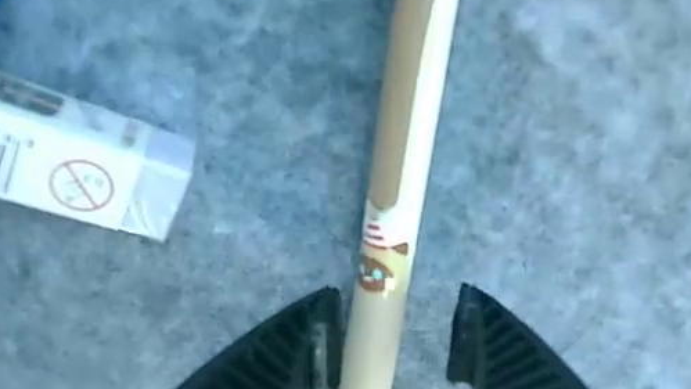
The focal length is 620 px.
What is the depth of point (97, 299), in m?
0.136
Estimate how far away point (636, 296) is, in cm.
13.2
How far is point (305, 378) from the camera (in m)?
0.109
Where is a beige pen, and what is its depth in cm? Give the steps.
Pixel: (409, 107)
Edge pixels: (368, 185), (424, 193)
Size in pixels = √((424 − 368)² + (193 − 185)²) = 57 px
Physical size ≈ 1.1 cm
Distance from the camera = focal length × physical size ÷ size in pixels = 620 × 1.1 ÷ 57 = 12.0 cm
